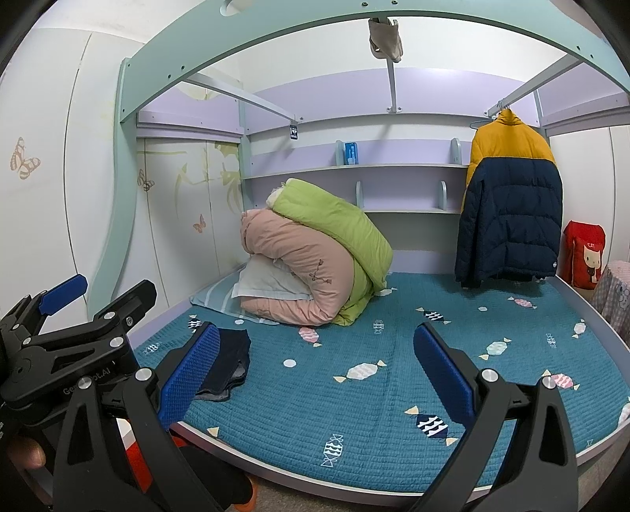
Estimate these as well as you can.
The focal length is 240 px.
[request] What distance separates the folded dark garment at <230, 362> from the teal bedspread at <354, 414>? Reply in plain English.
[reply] Straight line: 38.8 centimeters.
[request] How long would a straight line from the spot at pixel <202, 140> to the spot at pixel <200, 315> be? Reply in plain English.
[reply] Somewhere around 88.6 centimeters.
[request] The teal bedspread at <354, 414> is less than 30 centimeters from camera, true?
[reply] No.
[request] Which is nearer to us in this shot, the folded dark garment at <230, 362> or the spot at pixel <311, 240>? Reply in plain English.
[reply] It looks like the folded dark garment at <230, 362> is nearer.
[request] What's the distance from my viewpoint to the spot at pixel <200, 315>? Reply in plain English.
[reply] Around 101.0 centimeters.
